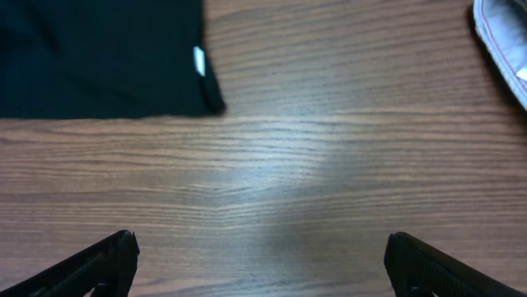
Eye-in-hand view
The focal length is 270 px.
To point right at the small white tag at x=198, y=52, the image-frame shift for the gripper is up.
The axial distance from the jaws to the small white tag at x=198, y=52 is 23.3 cm.
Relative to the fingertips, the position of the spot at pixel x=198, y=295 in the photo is lower.
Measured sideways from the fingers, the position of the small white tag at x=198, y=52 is 6.9 cm to the left.
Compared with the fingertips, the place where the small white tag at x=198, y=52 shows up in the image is higher.
